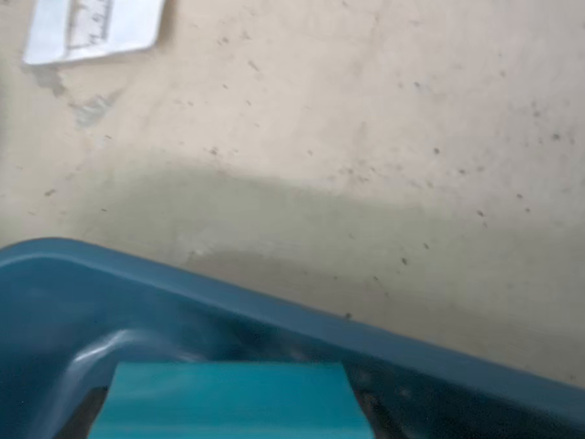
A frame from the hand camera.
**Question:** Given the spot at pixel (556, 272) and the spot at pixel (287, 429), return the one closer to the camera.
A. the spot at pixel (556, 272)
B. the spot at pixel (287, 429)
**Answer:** B

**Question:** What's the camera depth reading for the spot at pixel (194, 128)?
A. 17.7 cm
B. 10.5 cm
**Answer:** A

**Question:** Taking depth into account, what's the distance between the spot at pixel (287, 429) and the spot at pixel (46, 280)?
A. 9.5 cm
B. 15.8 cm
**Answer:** A

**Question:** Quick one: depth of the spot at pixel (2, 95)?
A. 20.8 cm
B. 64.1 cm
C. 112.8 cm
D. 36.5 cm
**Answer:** A

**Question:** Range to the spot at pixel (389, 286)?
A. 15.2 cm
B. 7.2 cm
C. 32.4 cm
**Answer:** A

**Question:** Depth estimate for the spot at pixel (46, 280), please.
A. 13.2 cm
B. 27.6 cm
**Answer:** A

